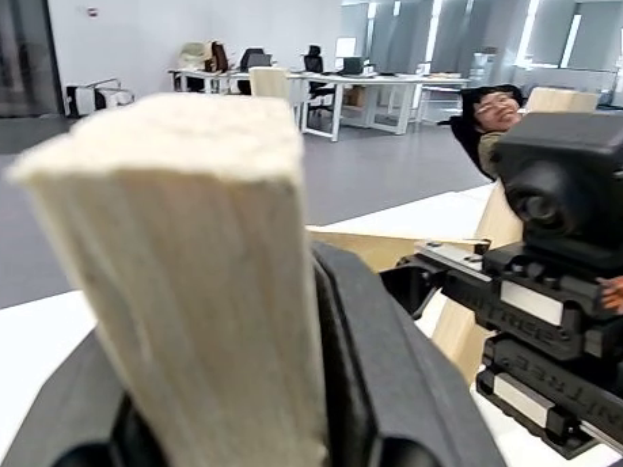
### Camera-to-leg at [197, 300] range?
A) 75mm B) 53mm C) 153mm D) 108mm
B) 53mm

### From where this photo was taken, how far away is the surface at [504, 272]?
A) 329mm B) 178mm
B) 178mm

### Looking at this photo, what's the depth of the surface at [338, 371]?
A) 12mm B) 61mm C) 35mm D) 20mm
B) 61mm

